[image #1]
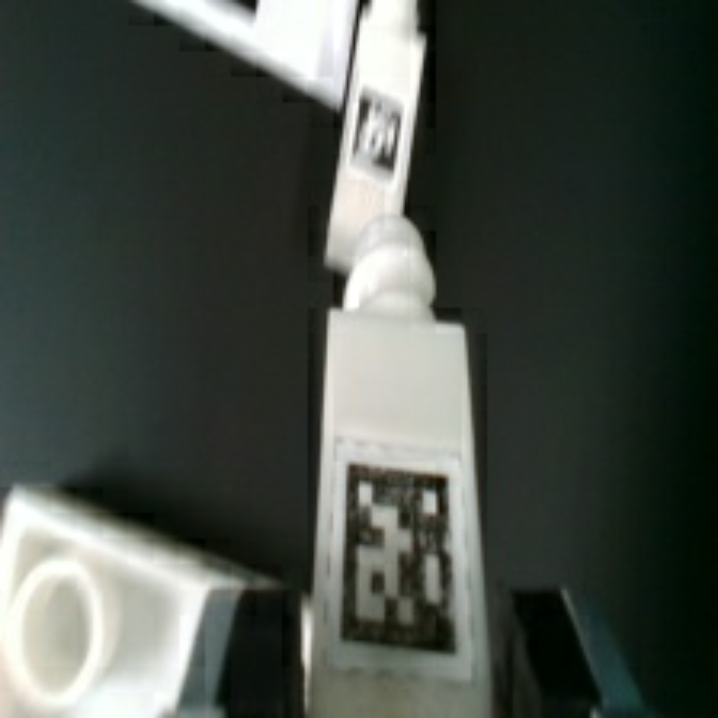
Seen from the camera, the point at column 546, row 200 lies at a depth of 10.5 inches.
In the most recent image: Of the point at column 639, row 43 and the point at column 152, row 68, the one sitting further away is the point at column 639, row 43.
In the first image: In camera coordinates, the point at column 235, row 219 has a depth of 9.5 inches.
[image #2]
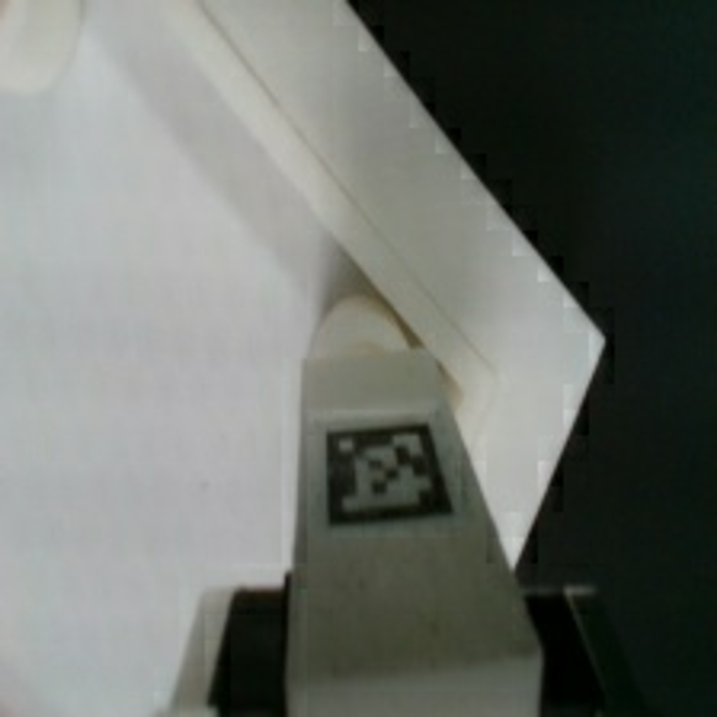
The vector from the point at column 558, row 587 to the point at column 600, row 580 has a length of 0.5 inches.
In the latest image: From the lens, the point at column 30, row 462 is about 6.0 inches away.
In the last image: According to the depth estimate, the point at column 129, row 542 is 6.2 inches from the camera.
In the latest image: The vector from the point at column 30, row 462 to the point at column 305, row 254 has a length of 3.6 inches.
